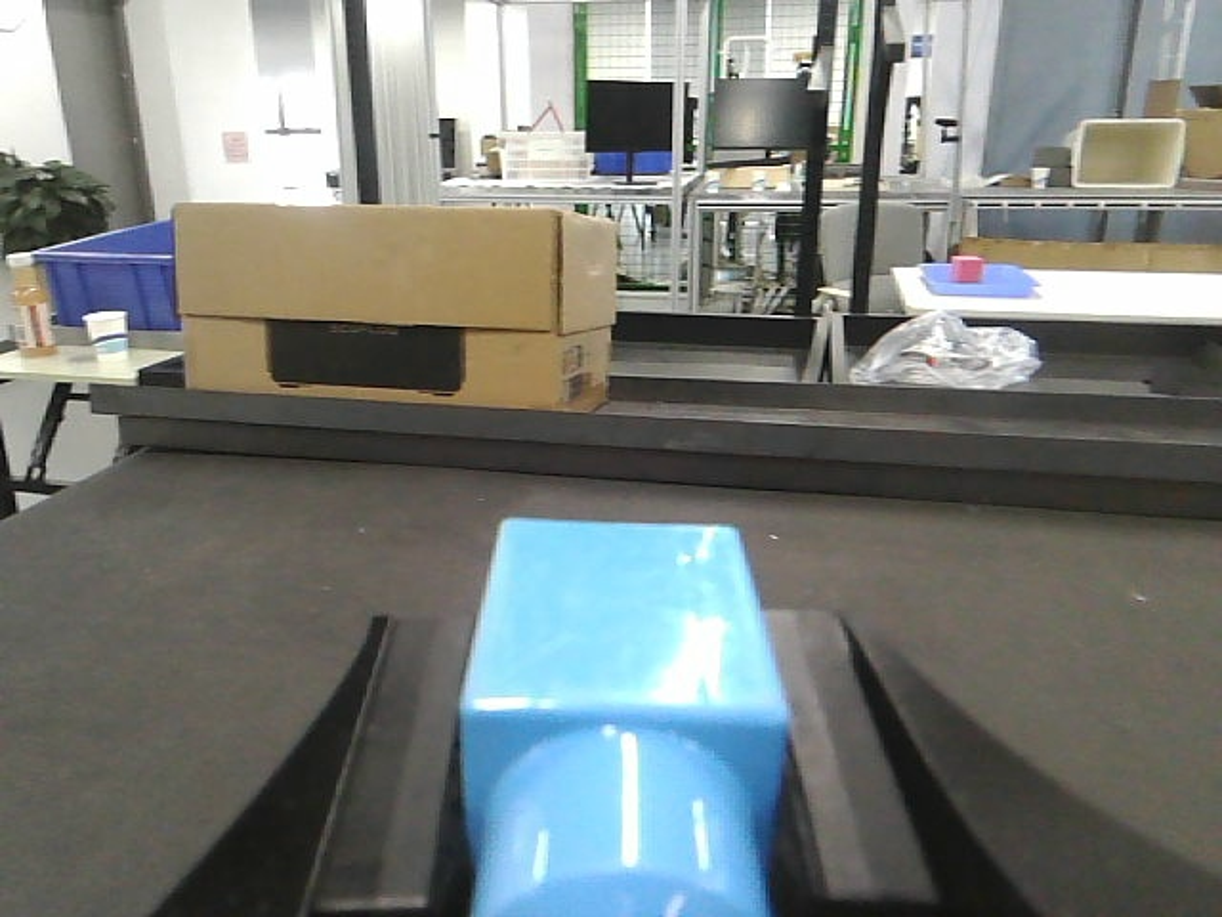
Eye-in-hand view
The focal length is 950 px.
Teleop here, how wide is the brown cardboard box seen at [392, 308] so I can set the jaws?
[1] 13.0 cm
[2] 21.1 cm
[2] 21.1 cm
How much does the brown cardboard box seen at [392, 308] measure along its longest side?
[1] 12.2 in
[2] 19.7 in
[2] 19.7 in
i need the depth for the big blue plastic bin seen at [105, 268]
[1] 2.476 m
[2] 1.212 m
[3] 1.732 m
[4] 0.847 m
[3] 1.732 m
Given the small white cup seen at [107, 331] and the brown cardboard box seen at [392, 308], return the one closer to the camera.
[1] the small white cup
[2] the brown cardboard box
[2] the brown cardboard box
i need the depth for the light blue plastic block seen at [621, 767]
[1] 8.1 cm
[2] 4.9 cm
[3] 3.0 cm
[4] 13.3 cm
[1] 8.1 cm
